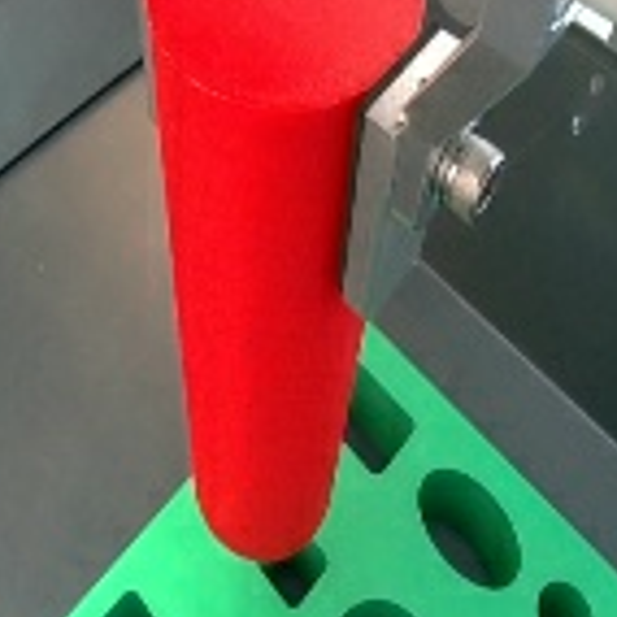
The range from the camera to the cylinder @ column 262, row 241 is 13 centimeters.
The depth at the point at column 471, row 462 is 37 centimeters.
The cylinder @ column 262, row 241 and the point at column 497, row 358 sit about 35 centimeters from each other.
When the point at column 236, row 254 and the point at column 162, row 319 are compared by distance to the camera, the closer is the point at column 236, row 254.
The 3D distance between the point at column 162, row 319 and the point at column 132, row 180 comes to 10 centimeters.
